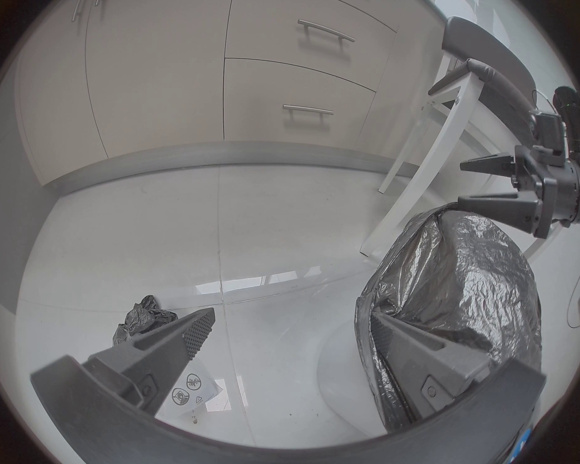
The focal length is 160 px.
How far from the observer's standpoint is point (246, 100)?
0.337 metres

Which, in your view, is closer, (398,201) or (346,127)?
(398,201)

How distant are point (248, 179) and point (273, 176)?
3.43 inches

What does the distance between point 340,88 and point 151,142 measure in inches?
22.11

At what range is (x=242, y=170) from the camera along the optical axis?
0.518 metres

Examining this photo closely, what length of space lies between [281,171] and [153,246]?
0.459 meters

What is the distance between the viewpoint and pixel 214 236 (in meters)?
0.335

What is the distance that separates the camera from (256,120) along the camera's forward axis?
38.8cm

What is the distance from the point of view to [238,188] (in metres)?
0.455

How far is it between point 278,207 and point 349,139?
37.1 cm

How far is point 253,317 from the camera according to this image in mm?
250

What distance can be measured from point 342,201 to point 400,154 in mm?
293

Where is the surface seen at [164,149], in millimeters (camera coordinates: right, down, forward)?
(-392, -259, 385)

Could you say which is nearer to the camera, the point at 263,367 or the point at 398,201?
the point at 263,367

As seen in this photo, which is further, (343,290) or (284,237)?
(284,237)

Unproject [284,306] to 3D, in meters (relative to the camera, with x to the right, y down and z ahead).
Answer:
(-0.009, 0.133, 0.273)

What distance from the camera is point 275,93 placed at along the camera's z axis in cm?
34.2

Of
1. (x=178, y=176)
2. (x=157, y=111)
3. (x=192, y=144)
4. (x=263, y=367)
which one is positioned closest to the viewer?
(x=263, y=367)

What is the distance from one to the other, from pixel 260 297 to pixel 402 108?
77.2 centimetres

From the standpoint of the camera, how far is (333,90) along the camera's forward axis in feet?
1.187

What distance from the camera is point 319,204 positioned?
0.475m

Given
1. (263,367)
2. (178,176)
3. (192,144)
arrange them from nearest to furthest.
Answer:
(263,367), (192,144), (178,176)

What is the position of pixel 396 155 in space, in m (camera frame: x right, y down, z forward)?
(0.493, -0.351, 0.619)
